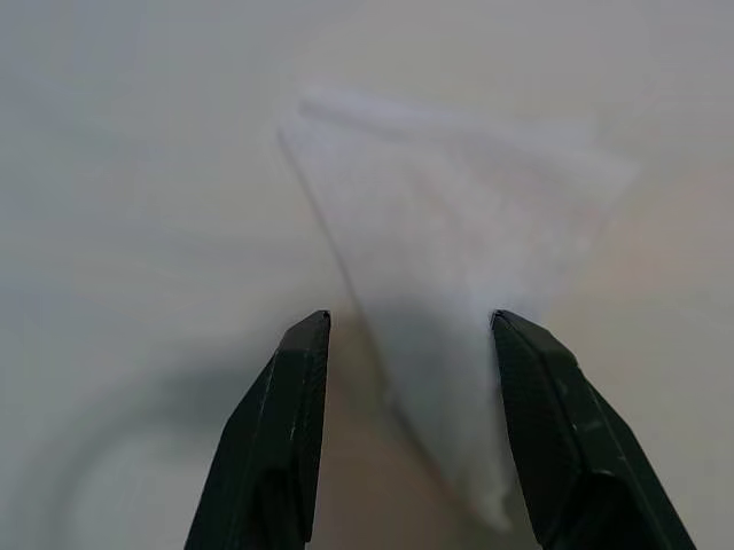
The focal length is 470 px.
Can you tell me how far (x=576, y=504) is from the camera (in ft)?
0.22

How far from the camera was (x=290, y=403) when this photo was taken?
7.3cm

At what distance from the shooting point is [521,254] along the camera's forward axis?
0.10 m

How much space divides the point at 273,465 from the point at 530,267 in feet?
0.23

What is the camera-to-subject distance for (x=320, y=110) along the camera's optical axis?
122 millimetres

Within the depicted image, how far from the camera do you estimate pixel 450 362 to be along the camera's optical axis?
0.11 metres

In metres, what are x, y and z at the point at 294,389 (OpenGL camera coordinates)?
(-0.012, -0.019, -0.075)

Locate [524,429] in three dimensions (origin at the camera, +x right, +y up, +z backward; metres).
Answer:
(0.029, -0.030, -0.085)

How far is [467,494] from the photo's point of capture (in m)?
0.09

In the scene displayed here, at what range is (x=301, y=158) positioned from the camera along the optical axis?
0.398ft

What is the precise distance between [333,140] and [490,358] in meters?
0.07

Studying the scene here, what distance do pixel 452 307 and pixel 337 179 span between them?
0.04 m

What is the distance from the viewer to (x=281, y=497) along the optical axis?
0.06 metres

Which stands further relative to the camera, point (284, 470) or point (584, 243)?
point (584, 243)

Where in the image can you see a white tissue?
(446,251)

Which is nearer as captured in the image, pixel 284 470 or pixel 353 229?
pixel 284 470

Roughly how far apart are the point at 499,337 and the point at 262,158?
0.247 ft
